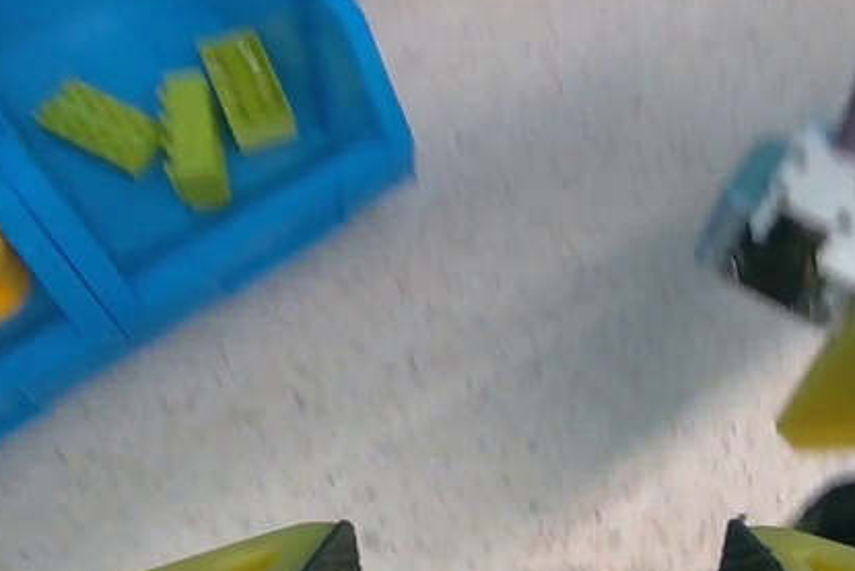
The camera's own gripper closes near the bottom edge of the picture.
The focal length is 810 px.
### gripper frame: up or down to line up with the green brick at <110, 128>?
In the gripper's frame, the vertical direction toward the green brick at <110, 128> is down.

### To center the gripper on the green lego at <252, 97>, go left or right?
Relative to the gripper, the green lego at <252, 97> is on the left.

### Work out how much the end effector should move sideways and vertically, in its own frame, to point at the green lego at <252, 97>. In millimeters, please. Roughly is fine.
Aligning the claw with the green lego at <252, 97> in the gripper's frame takes 154 mm left and 37 mm down.

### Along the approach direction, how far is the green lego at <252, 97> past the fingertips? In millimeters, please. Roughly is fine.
To be level with the green lego at <252, 97>, the gripper must still advance 346 mm.

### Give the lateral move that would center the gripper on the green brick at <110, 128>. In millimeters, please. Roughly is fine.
Seen from the wrist camera, the green brick at <110, 128> is offset from the fingertips by 227 mm left.

